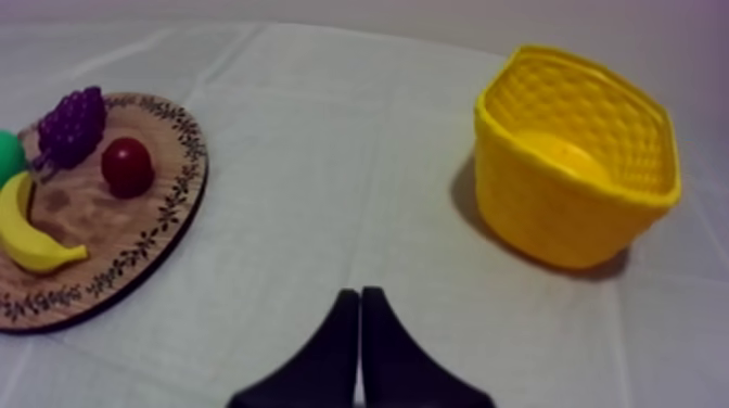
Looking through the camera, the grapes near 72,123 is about thirty-four centimetres away.
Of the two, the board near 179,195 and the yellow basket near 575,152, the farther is the yellow basket.
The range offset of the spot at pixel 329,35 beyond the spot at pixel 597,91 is seventeen centimetres.
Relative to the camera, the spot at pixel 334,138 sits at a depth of forty-two centimetres.
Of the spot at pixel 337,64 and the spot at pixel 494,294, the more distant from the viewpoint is the spot at pixel 337,64.
